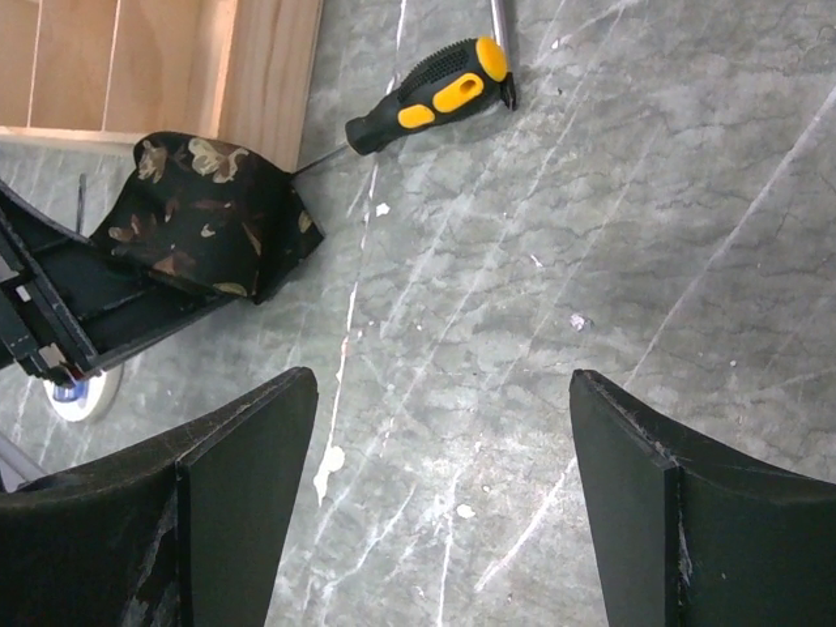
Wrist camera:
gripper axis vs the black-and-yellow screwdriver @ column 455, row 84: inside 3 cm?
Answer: Yes
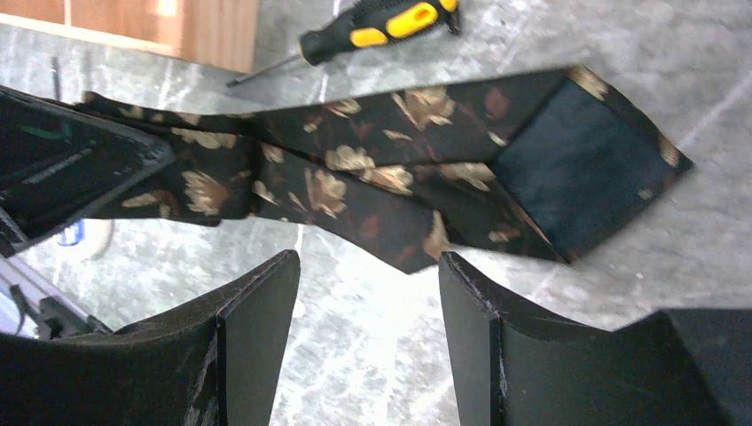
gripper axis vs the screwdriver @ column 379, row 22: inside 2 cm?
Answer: No
